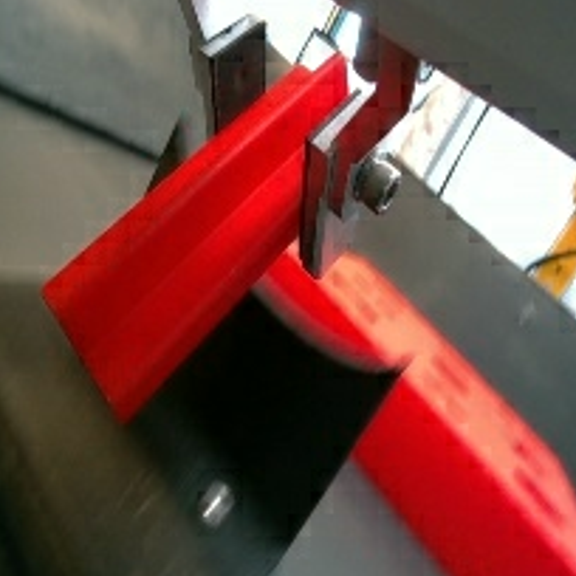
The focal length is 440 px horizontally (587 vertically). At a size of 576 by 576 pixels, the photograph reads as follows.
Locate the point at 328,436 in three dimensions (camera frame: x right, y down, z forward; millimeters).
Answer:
(14, 39, 154)

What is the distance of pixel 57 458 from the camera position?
0.397 ft

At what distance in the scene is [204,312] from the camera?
0.115 m

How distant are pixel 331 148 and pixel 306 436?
0.265 feet

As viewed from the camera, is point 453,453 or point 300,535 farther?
point 453,453

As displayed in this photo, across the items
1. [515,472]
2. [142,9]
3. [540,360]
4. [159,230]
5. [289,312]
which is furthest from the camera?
[540,360]

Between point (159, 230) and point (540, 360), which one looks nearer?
point (159, 230)

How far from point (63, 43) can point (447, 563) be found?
37.4cm

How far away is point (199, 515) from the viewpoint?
0.467 feet

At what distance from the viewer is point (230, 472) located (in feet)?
0.542

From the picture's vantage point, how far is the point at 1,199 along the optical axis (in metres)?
0.202

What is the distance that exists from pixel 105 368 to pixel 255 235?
0.155 feet

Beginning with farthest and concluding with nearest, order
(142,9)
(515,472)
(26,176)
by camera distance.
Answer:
(142,9), (515,472), (26,176)

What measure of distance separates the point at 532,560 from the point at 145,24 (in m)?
0.440

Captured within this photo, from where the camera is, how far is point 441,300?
552mm

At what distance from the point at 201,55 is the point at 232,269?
48 mm

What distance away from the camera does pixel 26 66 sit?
0.297m

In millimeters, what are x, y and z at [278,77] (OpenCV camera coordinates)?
(-16, -239, 666)

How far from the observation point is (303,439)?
0.517 feet

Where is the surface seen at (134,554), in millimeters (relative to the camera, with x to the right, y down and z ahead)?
(-42, 55, 118)

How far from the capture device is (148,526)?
0.127 meters

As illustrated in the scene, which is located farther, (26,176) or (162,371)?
(26,176)

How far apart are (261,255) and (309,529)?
110mm
